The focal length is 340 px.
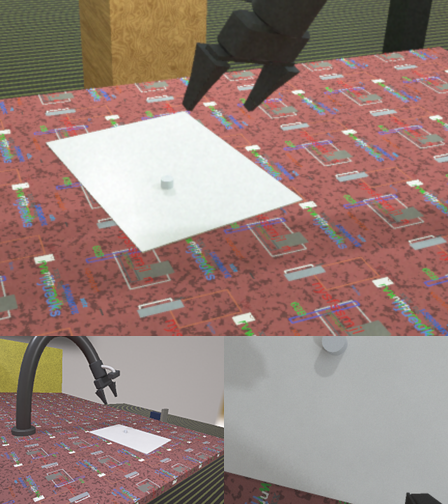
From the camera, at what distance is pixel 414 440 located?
243mm

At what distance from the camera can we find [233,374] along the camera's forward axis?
267mm

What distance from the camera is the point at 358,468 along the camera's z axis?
0.248 meters

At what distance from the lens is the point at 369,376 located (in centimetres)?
24.9

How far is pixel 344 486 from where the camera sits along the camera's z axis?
0.249 meters

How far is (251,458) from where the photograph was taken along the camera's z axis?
262 millimetres
